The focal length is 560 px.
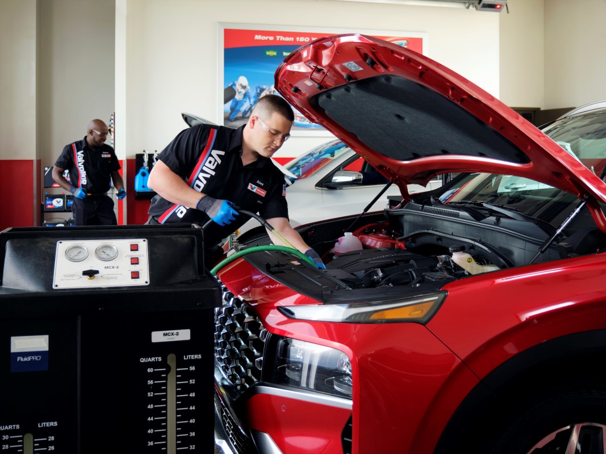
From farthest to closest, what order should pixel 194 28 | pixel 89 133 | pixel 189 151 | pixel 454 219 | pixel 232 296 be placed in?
pixel 194 28 > pixel 89 133 > pixel 189 151 > pixel 454 219 > pixel 232 296

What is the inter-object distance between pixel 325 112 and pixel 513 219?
2.80ft

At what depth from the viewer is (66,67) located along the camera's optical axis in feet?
26.7

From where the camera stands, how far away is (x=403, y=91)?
1812 mm

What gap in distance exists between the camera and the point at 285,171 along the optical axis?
4.58m

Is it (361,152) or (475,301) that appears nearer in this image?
(475,301)

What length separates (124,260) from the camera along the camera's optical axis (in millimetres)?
1312

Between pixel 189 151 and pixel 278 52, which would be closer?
pixel 189 151

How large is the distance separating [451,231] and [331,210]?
2.66m

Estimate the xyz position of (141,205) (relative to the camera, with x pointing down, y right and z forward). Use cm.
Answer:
(-29, -211, 740)

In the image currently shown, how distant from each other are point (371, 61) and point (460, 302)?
0.78 m

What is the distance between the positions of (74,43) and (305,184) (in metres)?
5.16

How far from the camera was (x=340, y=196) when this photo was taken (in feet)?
16.2

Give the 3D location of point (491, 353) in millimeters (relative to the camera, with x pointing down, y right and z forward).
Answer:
(312, 464, 1385)

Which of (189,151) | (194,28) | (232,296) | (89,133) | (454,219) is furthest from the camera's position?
(194,28)

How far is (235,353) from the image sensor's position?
5.73 ft

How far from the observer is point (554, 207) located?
2012 millimetres

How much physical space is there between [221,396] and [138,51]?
6.32 m

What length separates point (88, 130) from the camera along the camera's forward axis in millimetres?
6129

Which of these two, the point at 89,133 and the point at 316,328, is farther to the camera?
the point at 89,133

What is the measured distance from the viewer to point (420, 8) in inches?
309

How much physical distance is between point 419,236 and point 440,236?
16 cm

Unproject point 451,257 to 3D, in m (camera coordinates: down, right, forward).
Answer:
(0.11, 0.54, 2.04)
